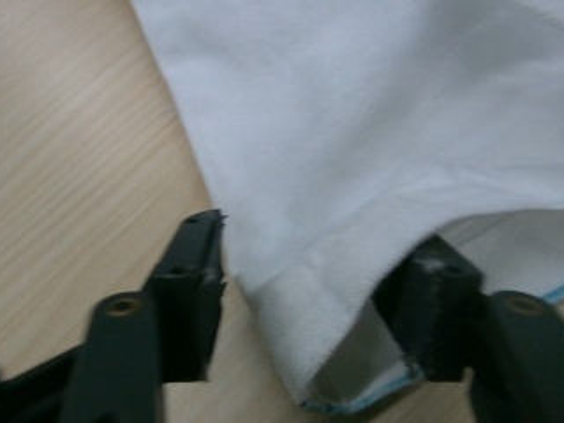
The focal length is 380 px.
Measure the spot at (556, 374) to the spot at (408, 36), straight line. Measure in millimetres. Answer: Around 146 mm.
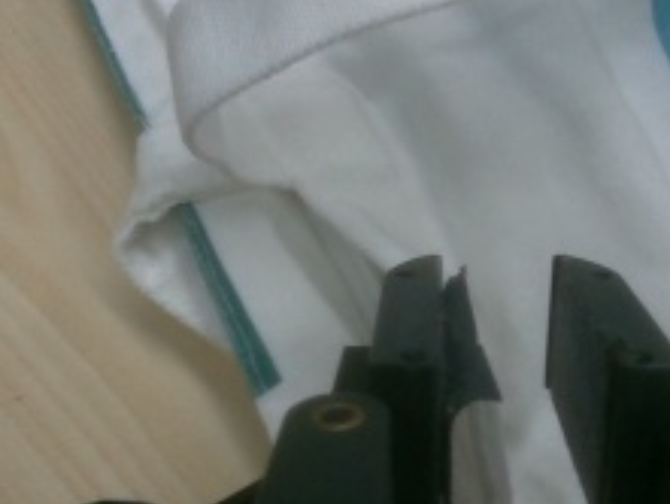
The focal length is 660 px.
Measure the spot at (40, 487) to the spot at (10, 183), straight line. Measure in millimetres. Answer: Around 70 mm.
